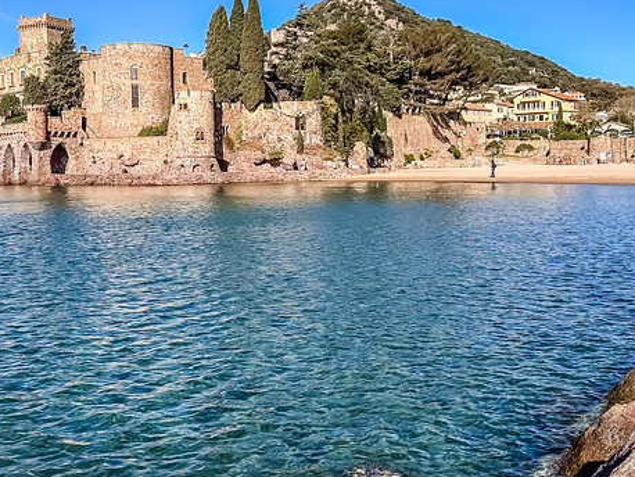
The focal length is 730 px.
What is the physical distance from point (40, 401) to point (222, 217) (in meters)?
27.0

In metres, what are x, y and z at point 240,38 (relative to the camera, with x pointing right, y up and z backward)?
(-7.14, 18.57, -65.86)

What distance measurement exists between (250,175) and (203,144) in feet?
17.6

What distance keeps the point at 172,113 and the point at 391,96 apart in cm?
2004

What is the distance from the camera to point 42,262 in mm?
24440

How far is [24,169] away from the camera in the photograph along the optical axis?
72217mm

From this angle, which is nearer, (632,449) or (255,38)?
(632,449)

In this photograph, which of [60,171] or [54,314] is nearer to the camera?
[54,314]

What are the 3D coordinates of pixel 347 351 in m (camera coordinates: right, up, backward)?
(0.53, -2.01, -13.27)

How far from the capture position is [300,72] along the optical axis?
69577 millimetres

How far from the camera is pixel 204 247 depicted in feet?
88.5

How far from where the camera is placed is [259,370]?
1228 cm

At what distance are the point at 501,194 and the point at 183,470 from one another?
142ft

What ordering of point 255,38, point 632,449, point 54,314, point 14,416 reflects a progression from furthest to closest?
point 255,38, point 54,314, point 14,416, point 632,449

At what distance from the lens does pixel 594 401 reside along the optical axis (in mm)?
10358

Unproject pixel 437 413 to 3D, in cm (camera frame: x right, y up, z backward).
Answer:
(164, -238, -1021)

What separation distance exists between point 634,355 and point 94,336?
10.0 meters

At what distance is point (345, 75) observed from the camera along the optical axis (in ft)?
221

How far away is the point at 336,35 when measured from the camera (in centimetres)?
6734

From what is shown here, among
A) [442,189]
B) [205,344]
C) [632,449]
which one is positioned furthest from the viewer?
[442,189]

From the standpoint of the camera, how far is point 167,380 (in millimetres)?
11839

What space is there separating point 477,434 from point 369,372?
2.89 meters

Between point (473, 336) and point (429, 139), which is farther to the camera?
point (429, 139)
